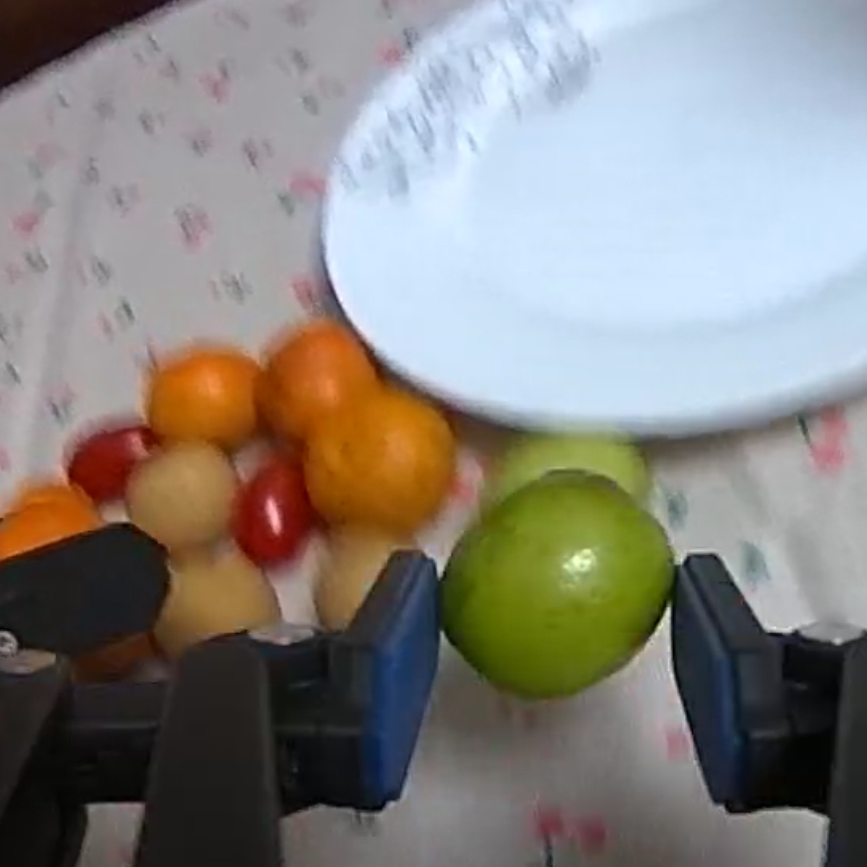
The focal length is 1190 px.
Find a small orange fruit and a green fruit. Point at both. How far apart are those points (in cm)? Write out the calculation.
Small orange fruit: at (384, 456), depth ~ 25.1 cm
Green fruit: at (561, 579), depth ~ 13.9 cm
Gap in the image plane ~ 3.7 cm
Depth gap = 25.1 - 13.9 = 11.2 cm
Total distance = sqrt(gap in the image plane**2 + depth gap**2) = sqrt(3.7**2 + 11.2**2) = 11.8 cm
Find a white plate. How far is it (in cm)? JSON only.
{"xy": [721, 169], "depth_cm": 30.4}
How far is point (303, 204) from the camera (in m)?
0.362
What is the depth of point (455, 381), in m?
0.263
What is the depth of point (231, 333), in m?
0.333
